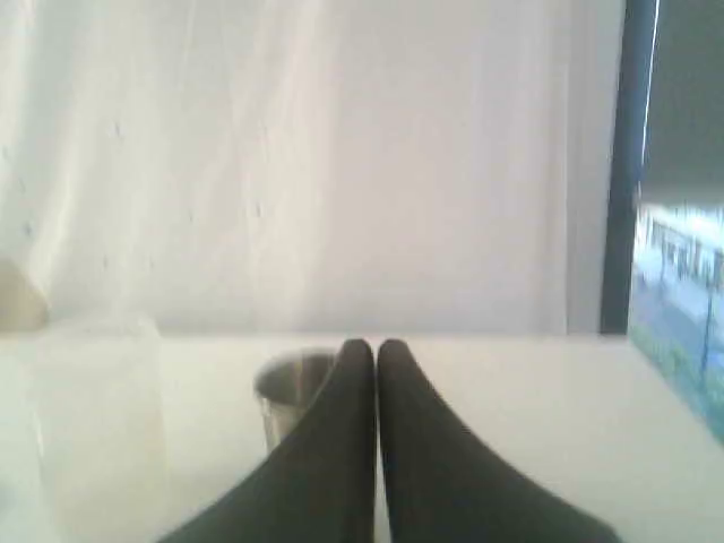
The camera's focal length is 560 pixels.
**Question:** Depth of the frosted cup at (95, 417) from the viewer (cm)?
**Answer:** 41.7 centimetres.

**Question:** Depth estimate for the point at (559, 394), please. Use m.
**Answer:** 0.643 metres.

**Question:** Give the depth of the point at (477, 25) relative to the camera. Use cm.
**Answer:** 72.1 centimetres.

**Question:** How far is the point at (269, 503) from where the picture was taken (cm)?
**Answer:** 6.2 centimetres.

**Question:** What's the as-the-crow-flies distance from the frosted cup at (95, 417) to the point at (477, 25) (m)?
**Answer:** 0.618 metres.

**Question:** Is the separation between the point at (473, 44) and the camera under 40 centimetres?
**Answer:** No.

